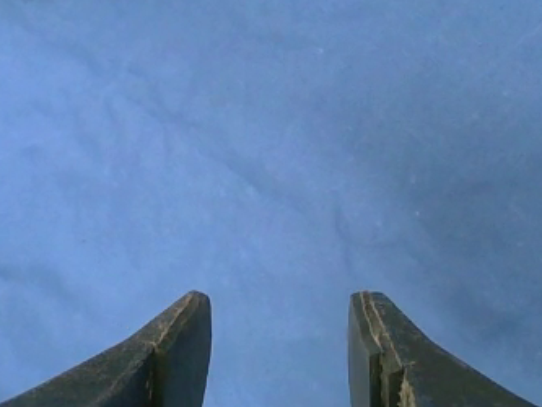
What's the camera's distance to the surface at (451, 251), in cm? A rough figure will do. The camera is 23cm from the surface at (451, 251).
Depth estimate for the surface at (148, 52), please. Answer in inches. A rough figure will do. Approximately 12in.
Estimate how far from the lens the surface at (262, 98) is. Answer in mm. The surface at (262, 98) sits about 268mm away.
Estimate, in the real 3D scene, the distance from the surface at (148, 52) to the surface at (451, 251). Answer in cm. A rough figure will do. It's about 16cm.
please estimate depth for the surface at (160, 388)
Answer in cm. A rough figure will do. Somewhere near 10cm.
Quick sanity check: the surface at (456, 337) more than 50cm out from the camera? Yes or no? no
